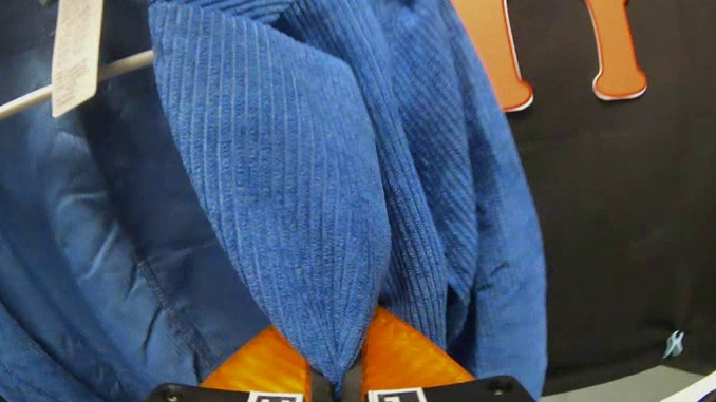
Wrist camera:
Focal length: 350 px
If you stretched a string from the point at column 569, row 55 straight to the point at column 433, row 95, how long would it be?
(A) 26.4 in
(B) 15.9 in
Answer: (A)
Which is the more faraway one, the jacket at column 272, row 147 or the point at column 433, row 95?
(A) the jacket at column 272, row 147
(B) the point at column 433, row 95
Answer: (B)
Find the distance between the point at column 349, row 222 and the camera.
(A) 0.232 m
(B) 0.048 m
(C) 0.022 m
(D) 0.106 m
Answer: (D)
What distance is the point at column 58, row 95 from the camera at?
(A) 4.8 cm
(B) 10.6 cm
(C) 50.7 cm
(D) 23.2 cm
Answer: (B)
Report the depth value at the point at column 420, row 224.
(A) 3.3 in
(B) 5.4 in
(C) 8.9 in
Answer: (B)
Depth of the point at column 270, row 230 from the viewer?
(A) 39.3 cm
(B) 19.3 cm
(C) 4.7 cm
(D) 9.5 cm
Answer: (D)
